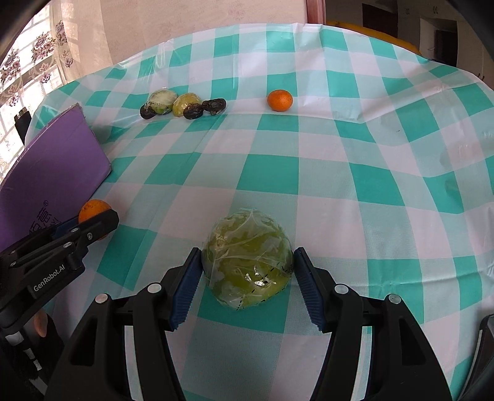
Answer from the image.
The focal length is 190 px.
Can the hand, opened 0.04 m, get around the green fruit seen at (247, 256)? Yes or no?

No

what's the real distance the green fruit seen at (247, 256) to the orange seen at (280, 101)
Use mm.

approx 255 mm

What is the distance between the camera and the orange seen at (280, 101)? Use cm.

Around 26.1 cm.

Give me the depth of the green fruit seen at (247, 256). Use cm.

Approximately 9.5 cm.

